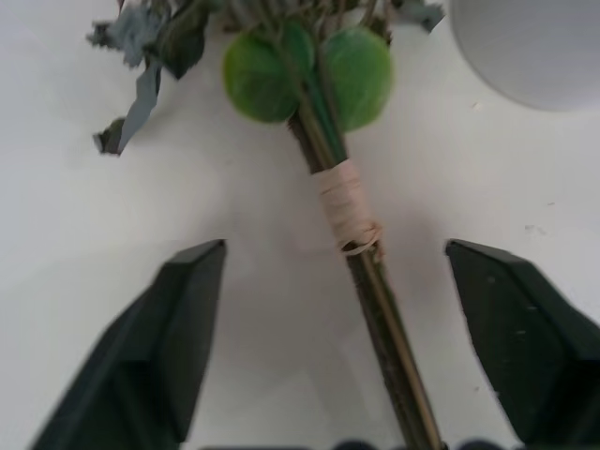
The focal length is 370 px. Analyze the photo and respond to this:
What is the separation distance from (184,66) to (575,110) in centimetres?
15.2

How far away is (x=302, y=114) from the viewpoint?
11.0cm

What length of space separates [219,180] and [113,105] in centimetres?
5.0

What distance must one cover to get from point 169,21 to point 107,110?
1.68 inches

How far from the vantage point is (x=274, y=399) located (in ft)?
0.379

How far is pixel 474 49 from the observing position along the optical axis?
0.460 feet

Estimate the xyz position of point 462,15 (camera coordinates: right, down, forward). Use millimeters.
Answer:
(62, -82, 141)

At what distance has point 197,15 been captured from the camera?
0.380ft

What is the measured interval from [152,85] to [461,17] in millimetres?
119

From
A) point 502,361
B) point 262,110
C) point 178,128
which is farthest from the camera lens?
point 178,128

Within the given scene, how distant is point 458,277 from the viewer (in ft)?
0.326

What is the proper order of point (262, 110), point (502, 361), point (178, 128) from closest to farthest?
point (502, 361)
point (262, 110)
point (178, 128)

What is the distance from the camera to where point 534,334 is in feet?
0.222

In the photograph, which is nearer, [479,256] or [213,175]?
[479,256]

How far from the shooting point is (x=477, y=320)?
90 mm

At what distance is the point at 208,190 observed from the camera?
132mm

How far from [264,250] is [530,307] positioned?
0.266 feet

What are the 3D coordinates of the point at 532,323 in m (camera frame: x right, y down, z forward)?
(0.043, 0.018, 0.068)

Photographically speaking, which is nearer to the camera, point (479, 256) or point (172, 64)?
point (479, 256)

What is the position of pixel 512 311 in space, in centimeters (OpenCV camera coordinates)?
(4.3, 1.7, 7.4)

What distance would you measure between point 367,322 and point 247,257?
1.79 inches

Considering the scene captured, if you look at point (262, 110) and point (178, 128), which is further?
point (178, 128)

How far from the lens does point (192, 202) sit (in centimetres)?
13.1
